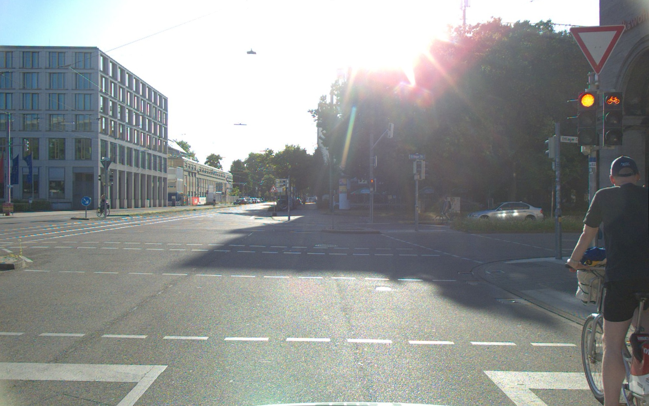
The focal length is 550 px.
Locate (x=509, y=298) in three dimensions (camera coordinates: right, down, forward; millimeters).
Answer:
(3079, 1620, 9360)

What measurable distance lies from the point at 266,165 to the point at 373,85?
32.4m

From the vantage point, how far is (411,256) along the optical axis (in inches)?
623

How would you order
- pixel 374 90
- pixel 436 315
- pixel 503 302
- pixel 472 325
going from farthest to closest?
pixel 374 90, pixel 503 302, pixel 436 315, pixel 472 325

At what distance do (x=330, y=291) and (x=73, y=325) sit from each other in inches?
171

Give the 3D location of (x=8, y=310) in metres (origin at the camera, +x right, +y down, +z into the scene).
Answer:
(-4.34, 1.43, 7.39)

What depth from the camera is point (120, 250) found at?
627 inches

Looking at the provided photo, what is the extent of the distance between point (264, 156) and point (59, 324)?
238ft

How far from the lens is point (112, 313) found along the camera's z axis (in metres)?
7.37

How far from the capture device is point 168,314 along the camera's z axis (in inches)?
289

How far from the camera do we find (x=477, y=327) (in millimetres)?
7044

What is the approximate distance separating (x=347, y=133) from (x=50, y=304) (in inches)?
1660

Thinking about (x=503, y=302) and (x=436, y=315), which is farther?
(x=503, y=302)

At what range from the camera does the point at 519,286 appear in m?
10.5

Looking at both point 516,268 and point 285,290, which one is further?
point 516,268

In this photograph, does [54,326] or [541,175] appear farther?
[541,175]

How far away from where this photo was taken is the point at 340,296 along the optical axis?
902 cm

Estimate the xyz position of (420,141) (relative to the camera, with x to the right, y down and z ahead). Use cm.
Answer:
(712, -434, 4282)

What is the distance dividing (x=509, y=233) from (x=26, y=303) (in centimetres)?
1970

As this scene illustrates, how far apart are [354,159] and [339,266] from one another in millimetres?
33619

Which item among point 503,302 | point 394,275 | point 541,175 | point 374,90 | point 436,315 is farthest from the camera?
point 374,90

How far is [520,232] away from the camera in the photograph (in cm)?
2408

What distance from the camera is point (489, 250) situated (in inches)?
686
